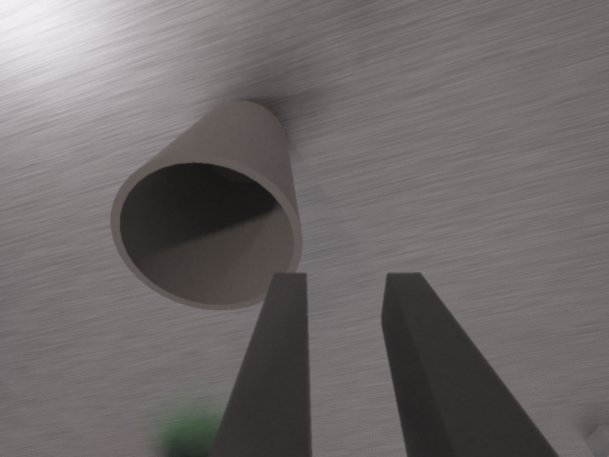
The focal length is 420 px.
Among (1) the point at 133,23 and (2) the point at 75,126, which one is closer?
(1) the point at 133,23

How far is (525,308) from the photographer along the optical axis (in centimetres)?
27.4

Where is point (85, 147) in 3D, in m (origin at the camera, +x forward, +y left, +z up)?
(0.216, 0.114, 0.042)

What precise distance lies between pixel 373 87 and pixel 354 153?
0.113ft

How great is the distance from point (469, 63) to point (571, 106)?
0.184 feet

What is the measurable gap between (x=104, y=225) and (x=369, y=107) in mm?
164

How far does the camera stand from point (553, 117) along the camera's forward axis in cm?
20.3

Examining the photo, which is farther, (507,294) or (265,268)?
(507,294)

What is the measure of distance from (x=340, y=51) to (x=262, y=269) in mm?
104

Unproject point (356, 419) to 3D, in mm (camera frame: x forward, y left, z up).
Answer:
(348, -43, -159)

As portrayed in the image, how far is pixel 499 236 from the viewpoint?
243 mm

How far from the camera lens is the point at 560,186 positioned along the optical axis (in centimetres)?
22.4

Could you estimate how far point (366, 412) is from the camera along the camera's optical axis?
0.342 m

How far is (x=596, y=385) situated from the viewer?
0.317 metres

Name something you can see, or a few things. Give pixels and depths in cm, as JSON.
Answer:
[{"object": "cup", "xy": [213, 211], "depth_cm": 19.8}]

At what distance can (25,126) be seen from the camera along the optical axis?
0.211 metres

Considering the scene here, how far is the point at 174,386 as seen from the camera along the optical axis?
327mm

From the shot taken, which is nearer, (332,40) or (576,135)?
(332,40)
